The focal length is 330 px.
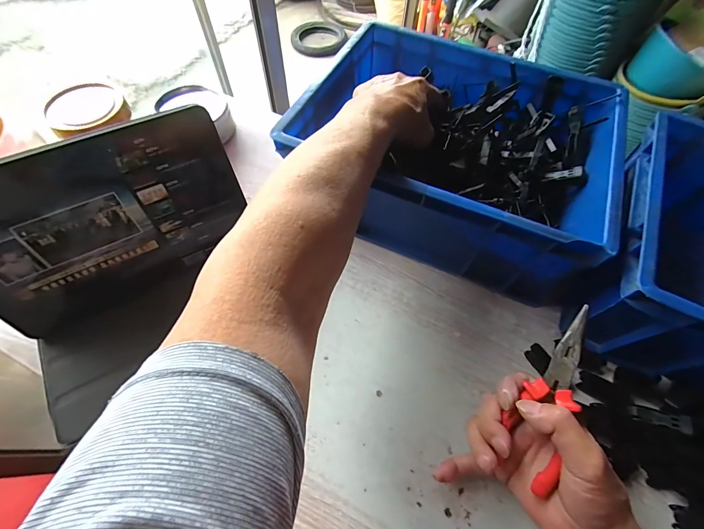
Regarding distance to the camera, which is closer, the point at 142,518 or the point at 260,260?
the point at 142,518

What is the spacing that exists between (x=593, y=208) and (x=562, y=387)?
18.0cm

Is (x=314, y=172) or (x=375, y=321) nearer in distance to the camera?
(x=314, y=172)

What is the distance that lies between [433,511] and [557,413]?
0.462 ft

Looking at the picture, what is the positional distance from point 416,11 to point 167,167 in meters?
1.545

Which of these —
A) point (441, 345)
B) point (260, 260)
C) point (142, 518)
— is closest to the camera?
point (142, 518)

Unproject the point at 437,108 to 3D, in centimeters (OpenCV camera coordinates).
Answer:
(10.3, -18.7, 39.2)

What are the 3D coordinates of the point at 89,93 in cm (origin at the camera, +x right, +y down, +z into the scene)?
(-30.6, -19.9, 37.9)

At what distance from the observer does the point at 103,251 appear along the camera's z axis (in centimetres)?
32.6

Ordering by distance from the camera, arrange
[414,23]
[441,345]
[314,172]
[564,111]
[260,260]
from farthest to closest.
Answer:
[414,23], [564,111], [441,345], [314,172], [260,260]

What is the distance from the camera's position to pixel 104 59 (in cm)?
187.5

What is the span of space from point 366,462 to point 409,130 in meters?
0.330

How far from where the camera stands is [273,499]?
125 millimetres

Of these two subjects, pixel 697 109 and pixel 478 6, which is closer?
pixel 697 109

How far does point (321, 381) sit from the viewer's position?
1.114 feet

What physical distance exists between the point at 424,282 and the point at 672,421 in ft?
0.849

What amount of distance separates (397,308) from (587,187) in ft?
0.795

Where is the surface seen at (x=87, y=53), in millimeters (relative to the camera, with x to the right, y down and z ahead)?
(-1535, -1224, 1889)

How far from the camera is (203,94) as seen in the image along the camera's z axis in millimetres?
478

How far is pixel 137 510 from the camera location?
0.099 metres

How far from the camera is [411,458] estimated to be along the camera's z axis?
306mm

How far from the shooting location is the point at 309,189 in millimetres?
208

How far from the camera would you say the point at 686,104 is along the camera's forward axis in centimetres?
88.1
